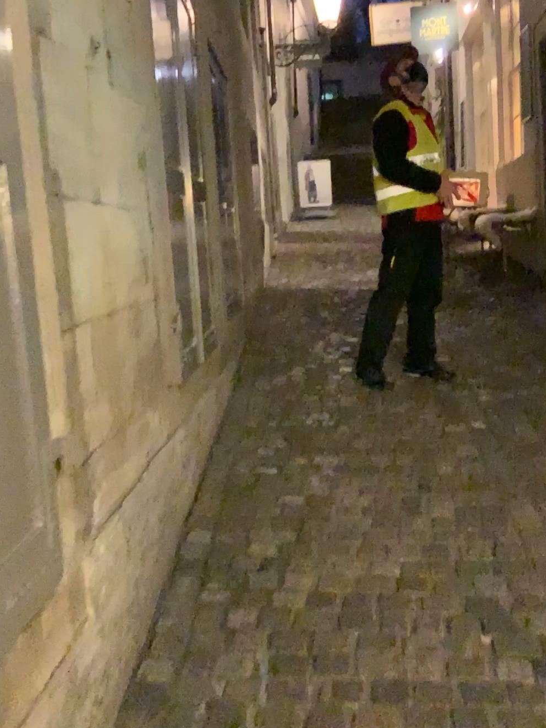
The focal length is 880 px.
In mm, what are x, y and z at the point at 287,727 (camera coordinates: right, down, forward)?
(32, 789, 1929)

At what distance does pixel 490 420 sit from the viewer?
13.1 ft

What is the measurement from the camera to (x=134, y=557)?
7.21 feet

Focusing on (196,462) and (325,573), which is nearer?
(325,573)

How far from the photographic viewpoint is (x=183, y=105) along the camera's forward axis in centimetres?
363

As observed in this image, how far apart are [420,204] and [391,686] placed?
3.05 meters

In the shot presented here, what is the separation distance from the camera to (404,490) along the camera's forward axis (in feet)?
10.7

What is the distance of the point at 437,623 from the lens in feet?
7.68

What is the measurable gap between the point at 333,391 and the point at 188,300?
135 cm

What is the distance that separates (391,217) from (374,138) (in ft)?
1.38

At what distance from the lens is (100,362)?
217 centimetres

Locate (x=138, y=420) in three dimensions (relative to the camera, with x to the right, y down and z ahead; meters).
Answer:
(-0.39, 0.16, 2.57)

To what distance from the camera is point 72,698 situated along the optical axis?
5.45ft

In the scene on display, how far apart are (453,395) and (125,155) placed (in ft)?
7.96

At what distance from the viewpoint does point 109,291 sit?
2.29m

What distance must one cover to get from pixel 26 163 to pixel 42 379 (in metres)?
0.39

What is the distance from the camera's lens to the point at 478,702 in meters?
2.00

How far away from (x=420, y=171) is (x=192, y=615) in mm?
2944

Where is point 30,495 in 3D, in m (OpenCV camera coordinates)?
(-0.42, 0.23, 1.54)
